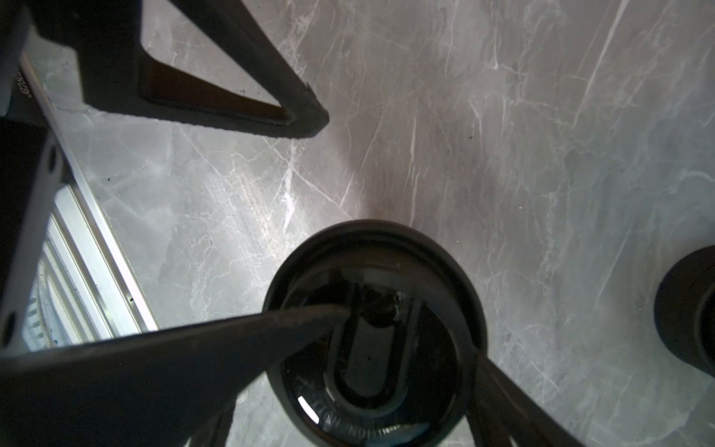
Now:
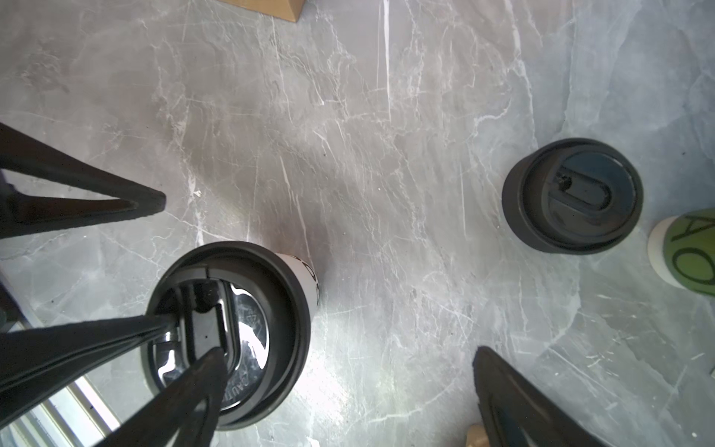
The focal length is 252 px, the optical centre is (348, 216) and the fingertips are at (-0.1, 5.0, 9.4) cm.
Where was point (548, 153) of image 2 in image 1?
out of view
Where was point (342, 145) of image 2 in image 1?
[497, 134]
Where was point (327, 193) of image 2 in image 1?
[455, 186]
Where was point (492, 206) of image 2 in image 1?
[645, 284]
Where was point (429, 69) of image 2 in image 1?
[659, 76]
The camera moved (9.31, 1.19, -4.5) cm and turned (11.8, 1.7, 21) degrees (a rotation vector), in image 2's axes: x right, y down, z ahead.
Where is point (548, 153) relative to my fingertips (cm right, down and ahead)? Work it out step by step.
Match in image 1: out of view, so can't triangulate
Estimated depth ≈ 20.5 cm
Right of the camera ≈ 16.3 cm
Down from the camera ≈ -4.8 cm
Offset = (right, down, depth) - fingertips = (16.3, -4.8, 20.5) - (-0.1, 5.0, 9.4) = (16.4, -9.8, 11.1) cm
If I closed now, would that point be between the fingertips? no
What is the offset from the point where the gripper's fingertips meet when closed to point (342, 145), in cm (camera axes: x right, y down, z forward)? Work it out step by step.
Match in image 1: (497, 134)
Lens distortion: small
Corrected for the turn = (497, 134) rotated by (-11.8, -1.7, -21) degrees = (451, 146)
Shift in x = 451 - 342 = 109 px
Pixels from centre = 451 - 348 = 103 px
Depth = (focal length * move right - pixels from centre * move ahead) / shift = (252 * 9.31 - 103 * (-4.5)) / 109 = (2346.12 - (-463.5)) / 109 = 2809.62 / 109 = 25.8 cm
Right of the camera ≈ -0.7 cm
Down from the camera ≈ -6.8 cm
Offset = (right, down, depth) - fingertips = (-0.7, -6.8, 25.8) - (-0.1, 5.0, 9.4) = (-0.6, -11.8, 16.4) cm
If I closed now, would that point be between the fingertips? no
